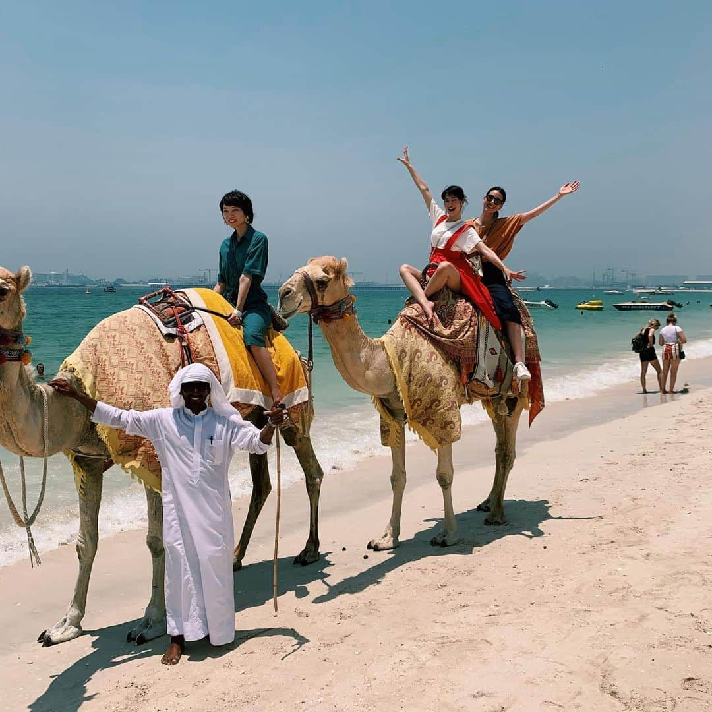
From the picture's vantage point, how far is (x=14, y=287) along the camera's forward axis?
4215 mm

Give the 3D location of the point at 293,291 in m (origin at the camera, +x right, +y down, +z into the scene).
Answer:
(-0.46, -0.47, 5.25)

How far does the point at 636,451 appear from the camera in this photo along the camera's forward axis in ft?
32.6

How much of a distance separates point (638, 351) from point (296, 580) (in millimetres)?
13981

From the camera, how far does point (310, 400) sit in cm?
627

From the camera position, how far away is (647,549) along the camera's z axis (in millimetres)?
5762

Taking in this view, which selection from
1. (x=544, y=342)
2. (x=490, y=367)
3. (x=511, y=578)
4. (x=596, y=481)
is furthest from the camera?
(x=544, y=342)

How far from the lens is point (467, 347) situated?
6656 mm

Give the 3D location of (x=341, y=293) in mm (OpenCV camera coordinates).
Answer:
(-113, -501, 5672)

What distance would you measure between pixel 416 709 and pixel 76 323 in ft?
167

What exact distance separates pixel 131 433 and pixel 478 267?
13.0 feet

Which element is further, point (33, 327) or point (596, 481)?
point (33, 327)

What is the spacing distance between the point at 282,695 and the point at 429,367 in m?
3.24

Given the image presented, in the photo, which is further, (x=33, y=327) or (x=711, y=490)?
(x=33, y=327)

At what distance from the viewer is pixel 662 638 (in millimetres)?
4184

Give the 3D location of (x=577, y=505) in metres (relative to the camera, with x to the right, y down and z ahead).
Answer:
(2.35, 1.59, 7.59)

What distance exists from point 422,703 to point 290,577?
266cm

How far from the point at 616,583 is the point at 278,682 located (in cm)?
254

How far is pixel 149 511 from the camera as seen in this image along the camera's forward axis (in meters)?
5.10

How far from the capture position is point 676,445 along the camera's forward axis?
999 centimetres

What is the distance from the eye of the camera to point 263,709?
3.79m

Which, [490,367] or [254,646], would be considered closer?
[254,646]

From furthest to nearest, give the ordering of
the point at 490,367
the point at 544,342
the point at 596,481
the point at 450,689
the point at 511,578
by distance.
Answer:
the point at 544,342 → the point at 596,481 → the point at 490,367 → the point at 511,578 → the point at 450,689
